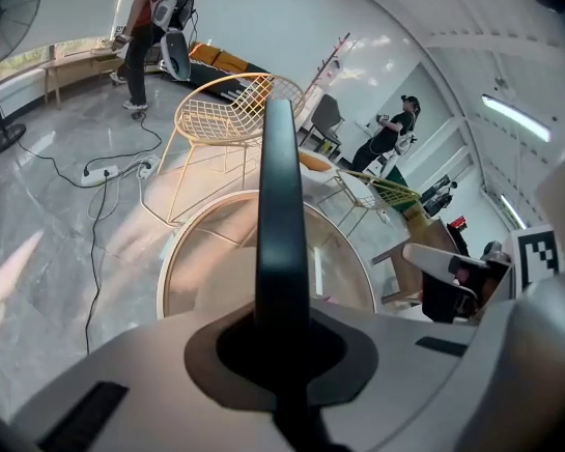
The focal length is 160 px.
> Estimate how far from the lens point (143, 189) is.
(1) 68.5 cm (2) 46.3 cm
1
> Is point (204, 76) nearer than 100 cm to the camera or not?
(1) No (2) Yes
1
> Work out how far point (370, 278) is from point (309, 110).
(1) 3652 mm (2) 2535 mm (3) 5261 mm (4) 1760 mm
2
